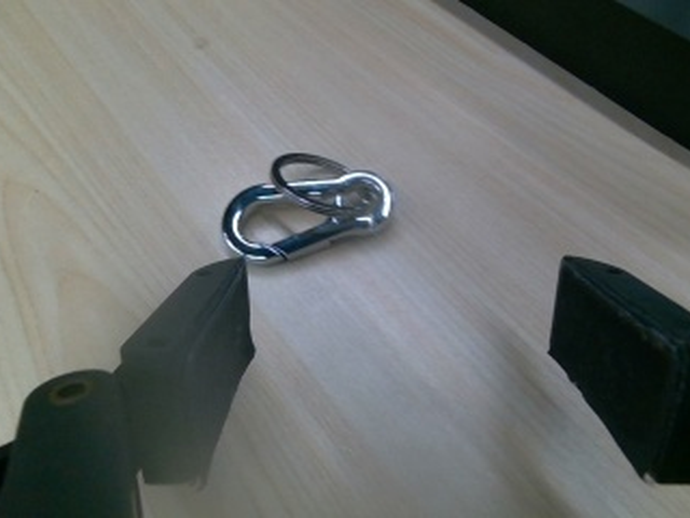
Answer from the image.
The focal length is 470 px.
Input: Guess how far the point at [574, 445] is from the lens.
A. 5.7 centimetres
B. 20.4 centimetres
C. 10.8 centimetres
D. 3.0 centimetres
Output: C. 10.8 centimetres
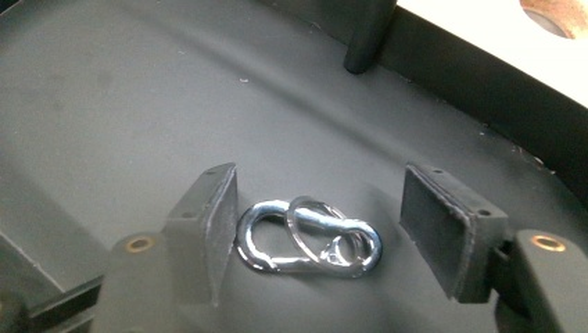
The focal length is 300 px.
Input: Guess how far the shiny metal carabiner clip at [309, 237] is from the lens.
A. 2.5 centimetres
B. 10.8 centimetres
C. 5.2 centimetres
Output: B. 10.8 centimetres
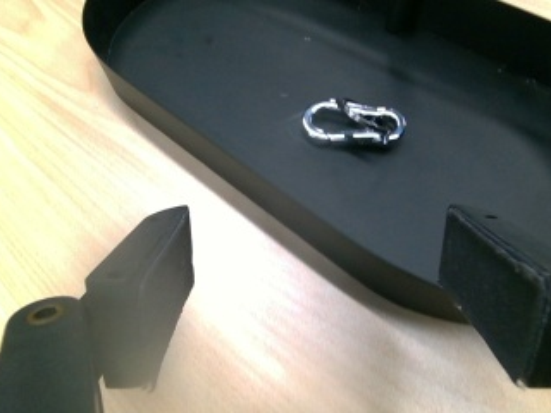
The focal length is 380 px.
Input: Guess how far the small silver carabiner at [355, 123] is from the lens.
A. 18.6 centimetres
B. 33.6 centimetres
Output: A. 18.6 centimetres
